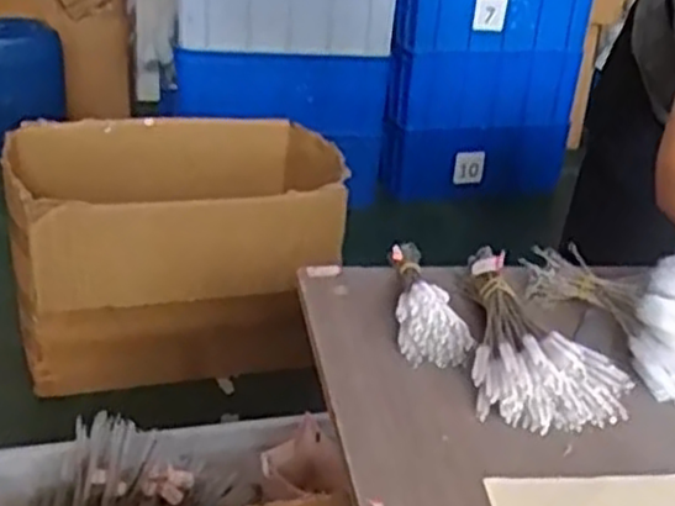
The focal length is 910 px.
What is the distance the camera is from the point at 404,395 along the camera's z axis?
0.72m

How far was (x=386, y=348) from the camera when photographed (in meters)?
0.78

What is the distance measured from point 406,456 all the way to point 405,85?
2036mm

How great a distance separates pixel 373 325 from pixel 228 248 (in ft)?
3.03

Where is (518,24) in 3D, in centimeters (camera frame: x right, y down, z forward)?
(52.0, -65.6, 260.2)

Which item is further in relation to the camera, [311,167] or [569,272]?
[311,167]

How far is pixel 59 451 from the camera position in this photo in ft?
4.17

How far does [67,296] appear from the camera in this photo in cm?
165.1

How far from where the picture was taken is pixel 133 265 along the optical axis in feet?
5.49

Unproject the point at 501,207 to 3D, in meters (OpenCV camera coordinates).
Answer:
(0.444, -0.122, 2.459)

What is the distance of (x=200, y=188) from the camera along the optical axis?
83.60 inches

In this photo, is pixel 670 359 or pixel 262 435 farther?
pixel 262 435

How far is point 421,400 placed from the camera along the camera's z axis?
2.334 feet

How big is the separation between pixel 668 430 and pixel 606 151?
2.381ft

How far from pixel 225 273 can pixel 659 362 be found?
1.11 m

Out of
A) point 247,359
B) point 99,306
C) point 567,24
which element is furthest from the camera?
point 567,24

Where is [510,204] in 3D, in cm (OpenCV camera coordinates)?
(46.7, -13.2, 245.8)

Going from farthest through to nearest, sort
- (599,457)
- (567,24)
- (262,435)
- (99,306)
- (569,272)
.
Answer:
1. (567,24)
2. (99,306)
3. (262,435)
4. (569,272)
5. (599,457)

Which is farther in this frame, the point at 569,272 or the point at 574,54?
the point at 574,54

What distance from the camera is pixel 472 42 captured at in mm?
2564

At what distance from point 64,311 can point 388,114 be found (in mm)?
1266

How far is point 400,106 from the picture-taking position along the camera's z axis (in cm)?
260.7

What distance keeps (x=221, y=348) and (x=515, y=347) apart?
4.125 feet
